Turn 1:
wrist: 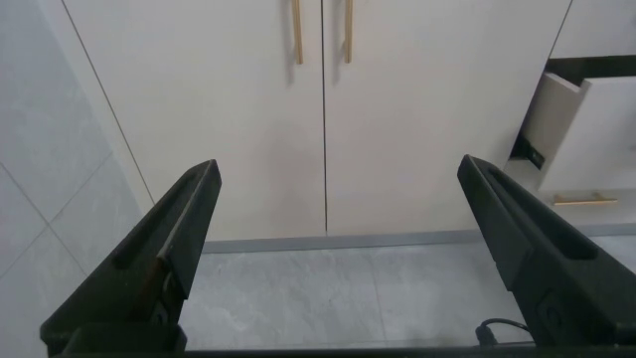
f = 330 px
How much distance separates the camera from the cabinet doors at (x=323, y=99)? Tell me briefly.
The cabinet doors at (x=323, y=99) sit about 0.612 meters away.
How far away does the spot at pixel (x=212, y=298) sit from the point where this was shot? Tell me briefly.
The camera is 0.844 meters from the spot at pixel (x=212, y=298).
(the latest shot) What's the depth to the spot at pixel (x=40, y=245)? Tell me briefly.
Roughly 0.482 meters from the viewpoint.
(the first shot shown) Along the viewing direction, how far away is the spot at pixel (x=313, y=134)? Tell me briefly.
Estimated at 0.659 meters.
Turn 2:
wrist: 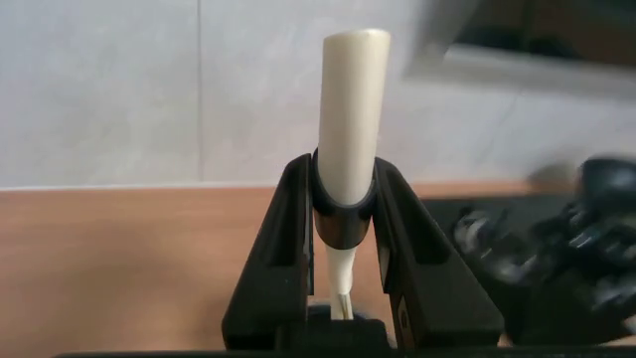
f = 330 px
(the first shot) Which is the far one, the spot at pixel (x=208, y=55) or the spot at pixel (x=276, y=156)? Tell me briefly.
The spot at pixel (x=276, y=156) is deeper.
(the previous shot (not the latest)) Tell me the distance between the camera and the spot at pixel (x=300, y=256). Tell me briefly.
I'd say 0.951 meters.
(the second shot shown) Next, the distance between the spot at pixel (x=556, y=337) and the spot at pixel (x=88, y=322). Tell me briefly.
Just about 0.806 meters.
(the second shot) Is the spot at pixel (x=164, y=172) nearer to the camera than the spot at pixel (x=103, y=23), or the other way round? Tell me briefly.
Should be the spot at pixel (x=103, y=23).
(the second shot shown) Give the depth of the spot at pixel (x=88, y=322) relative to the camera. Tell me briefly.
Around 0.438 meters.
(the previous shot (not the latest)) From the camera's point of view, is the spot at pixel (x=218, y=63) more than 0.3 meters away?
yes
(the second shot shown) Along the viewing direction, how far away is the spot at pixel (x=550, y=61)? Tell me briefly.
I'd say 0.677 meters.
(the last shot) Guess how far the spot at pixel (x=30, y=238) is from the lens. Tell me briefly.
It's about 0.515 meters away.
